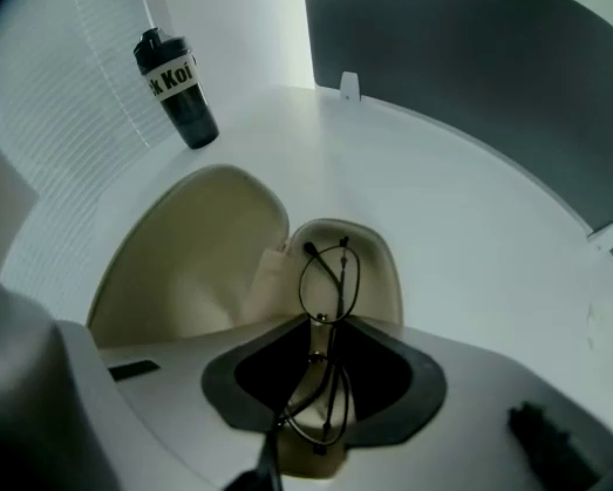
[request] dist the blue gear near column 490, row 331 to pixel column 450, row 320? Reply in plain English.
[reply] I can't find the blue gear in this picture.
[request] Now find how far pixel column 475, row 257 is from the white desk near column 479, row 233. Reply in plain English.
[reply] Looks like 0.030 m.
